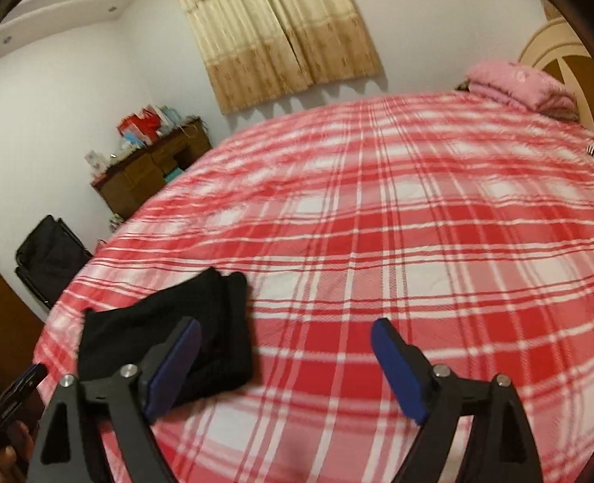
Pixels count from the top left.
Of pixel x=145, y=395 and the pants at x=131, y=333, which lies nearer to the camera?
pixel x=145, y=395

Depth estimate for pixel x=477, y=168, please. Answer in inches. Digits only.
13.1

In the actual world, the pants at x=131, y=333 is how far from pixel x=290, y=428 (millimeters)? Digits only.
240

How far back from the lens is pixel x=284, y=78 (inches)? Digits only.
70.8

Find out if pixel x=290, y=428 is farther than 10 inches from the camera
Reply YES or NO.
NO.

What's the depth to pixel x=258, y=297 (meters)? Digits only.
0.270

